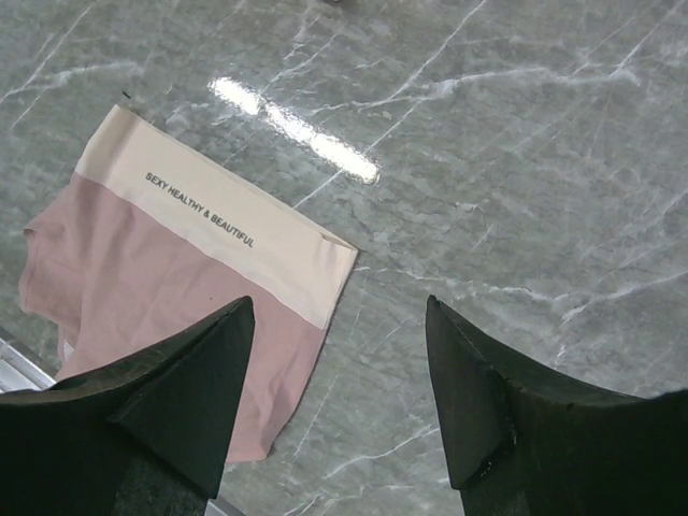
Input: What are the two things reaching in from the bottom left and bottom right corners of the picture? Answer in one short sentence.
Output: They are the black fingers of a gripper.
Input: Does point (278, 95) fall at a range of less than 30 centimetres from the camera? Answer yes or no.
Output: No.
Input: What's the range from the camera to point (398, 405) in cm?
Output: About 37.3 centimetres from the camera.
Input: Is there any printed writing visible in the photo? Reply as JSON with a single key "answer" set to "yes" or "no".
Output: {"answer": "yes"}
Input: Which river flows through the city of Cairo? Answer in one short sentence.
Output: The Nile flows through Cairo.
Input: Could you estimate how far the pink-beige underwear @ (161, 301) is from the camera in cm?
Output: 41.1 centimetres from the camera.
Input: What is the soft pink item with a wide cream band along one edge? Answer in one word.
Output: Underwear
